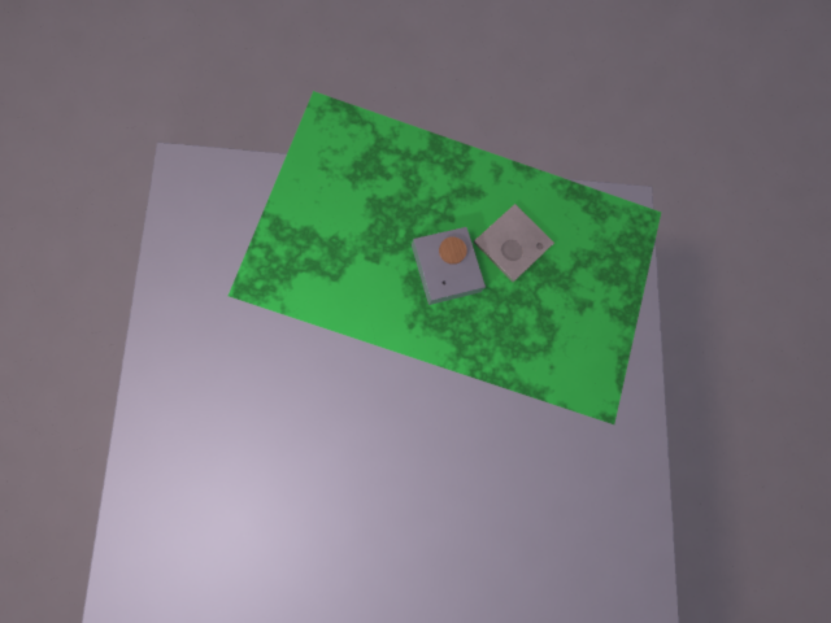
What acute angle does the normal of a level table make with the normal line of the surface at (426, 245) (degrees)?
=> 0
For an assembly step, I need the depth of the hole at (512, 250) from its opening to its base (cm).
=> 0.4
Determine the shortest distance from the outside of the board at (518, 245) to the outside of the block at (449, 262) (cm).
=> 1.2
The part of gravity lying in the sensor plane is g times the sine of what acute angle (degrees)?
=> 15
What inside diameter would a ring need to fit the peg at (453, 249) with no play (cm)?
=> 4.2
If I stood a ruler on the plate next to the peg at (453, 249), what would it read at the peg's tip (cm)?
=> 0.7
